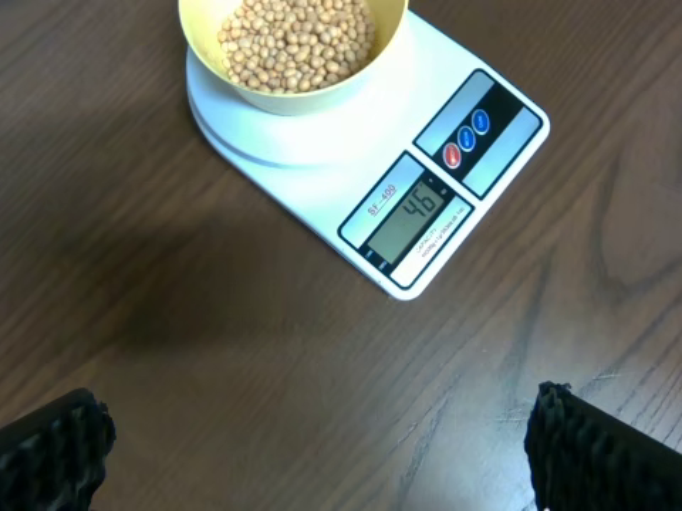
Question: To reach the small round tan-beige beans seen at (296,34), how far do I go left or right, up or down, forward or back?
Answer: The fingertips need to go 0.5 inches to the left, 2.8 inches up and 8.9 inches forward.

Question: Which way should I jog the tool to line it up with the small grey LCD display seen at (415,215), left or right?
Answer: My answer: right.

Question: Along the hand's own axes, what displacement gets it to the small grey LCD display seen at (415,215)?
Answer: Using the gripper's own axes, the move from the fingertips to the small grey LCD display seen at (415,215) is 2.3 inches to the right, 1.1 inches down and 7.4 inches forward.

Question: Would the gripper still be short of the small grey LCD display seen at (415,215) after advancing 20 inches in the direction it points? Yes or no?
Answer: no

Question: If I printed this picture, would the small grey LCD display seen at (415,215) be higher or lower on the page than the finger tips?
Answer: In the picture, the small grey LCD display seen at (415,215) appears higher than the finger tips.

